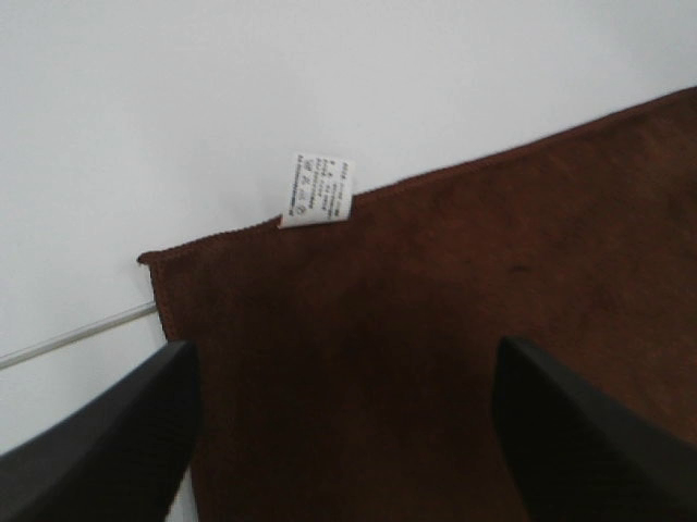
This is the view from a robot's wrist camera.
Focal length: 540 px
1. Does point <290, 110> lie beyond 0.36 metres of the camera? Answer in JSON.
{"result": false}
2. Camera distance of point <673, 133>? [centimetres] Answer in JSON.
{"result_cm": 28}
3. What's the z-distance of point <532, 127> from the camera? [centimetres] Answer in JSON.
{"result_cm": 28}
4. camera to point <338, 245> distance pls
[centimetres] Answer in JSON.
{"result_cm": 25}
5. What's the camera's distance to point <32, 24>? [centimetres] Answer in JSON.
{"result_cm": 30}
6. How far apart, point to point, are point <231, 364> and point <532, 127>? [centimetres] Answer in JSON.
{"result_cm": 19}
